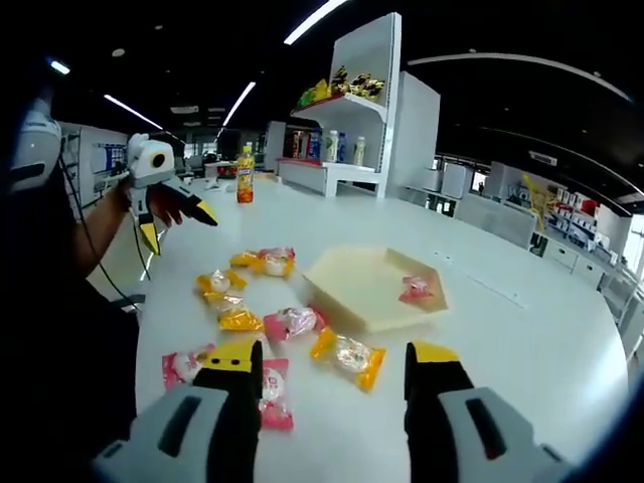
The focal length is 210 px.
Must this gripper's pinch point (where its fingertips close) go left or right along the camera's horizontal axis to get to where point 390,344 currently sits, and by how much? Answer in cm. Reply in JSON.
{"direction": "right", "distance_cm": 5.7}

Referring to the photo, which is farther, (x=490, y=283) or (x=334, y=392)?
(x=490, y=283)

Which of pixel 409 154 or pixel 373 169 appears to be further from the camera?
pixel 409 154

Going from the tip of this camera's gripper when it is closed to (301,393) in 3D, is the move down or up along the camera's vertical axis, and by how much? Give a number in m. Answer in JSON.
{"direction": "down", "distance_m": 0.076}

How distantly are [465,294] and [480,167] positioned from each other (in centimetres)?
543.4

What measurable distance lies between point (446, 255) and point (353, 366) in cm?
43.0

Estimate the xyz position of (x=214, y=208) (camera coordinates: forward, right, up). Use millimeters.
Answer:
(649, -401, 120)

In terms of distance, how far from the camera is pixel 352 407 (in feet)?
0.463

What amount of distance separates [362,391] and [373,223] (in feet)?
1.845

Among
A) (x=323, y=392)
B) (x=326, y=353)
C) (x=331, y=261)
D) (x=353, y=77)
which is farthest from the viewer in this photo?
(x=353, y=77)

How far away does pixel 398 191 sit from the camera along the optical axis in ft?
9.103

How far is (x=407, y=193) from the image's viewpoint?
9.409 ft

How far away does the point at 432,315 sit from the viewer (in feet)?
0.728

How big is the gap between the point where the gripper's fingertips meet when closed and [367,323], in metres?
0.088

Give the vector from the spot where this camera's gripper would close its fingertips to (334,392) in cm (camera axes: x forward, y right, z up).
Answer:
(2.7, -0.8, -7.7)

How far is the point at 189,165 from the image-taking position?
4.358 m

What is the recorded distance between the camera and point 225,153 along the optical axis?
513.6 centimetres

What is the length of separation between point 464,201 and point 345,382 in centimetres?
116.2

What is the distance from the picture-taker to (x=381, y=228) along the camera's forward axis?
628mm

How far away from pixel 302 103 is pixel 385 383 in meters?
1.525

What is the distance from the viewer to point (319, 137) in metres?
1.188

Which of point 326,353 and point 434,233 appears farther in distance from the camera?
point 434,233

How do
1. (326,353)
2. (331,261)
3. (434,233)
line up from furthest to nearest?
1. (434,233)
2. (331,261)
3. (326,353)

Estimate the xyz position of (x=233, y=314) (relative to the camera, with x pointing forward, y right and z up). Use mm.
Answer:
(204, -105, -77)

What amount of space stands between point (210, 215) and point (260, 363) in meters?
0.289

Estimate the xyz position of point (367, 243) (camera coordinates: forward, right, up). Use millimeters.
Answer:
(508, 89, 1)

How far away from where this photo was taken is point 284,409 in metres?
0.124
